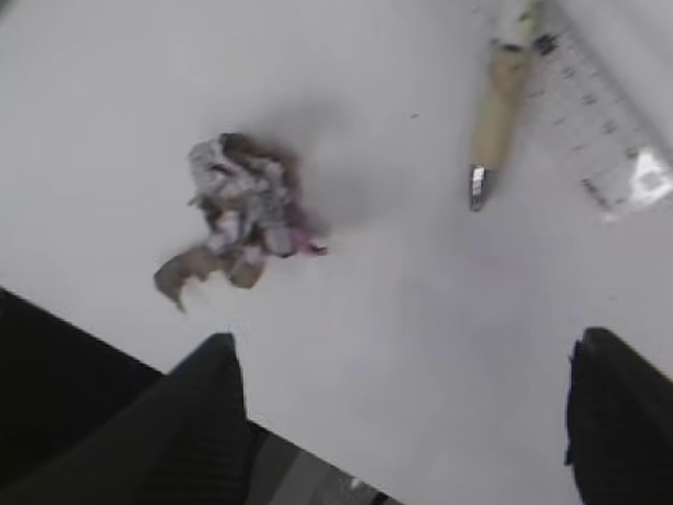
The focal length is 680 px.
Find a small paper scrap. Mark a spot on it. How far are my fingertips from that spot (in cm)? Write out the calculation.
Where the fingertips would meet: at (402, 350), depth ≈ 12.1 cm
Small paper scrap: at (246, 181), depth ≈ 21.4 cm
Ahead = object depth - fingertip depth = 21.4 - 12.1 = 9.3 cm
Right of the fingertips ≈ -5.0 cm
Down from the fingertips ≈ -3.4 cm
Straight-line distance = √(ahead² + right² + down²) = √(9.3² + (-5.0)² + (-3.4)²) = 11.1 cm
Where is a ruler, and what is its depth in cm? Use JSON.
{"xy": [580, 116], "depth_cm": 20.1}
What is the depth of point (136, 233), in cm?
24.6
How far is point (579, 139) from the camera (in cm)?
20.2
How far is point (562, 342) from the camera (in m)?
0.242
